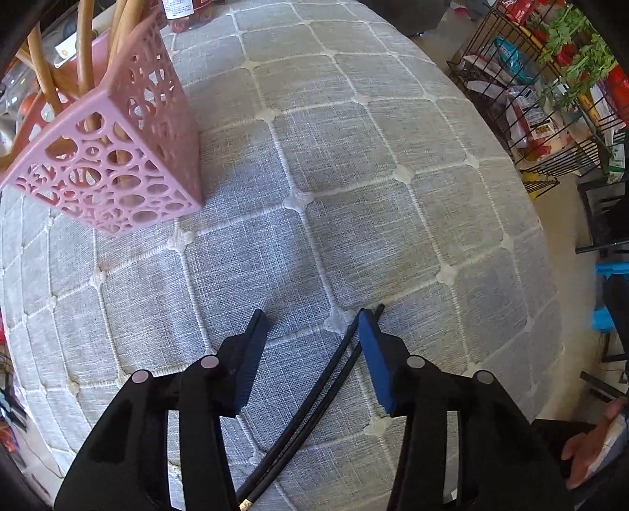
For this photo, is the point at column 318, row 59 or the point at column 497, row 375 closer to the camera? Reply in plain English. The point at column 318, row 59 and the point at column 497, row 375 differ in depth, and the closer of them is the point at column 497, row 375.
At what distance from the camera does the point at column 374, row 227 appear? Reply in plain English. The distance from the camera to the point at column 374, row 227 is 13.9 cm.
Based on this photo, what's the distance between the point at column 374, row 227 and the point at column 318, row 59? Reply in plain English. The distance from the point at column 374, row 227 to the point at column 318, row 59 is 16.2 cm.
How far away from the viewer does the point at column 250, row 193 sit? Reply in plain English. The distance from the camera to the point at column 250, row 193 is 13.6 cm.
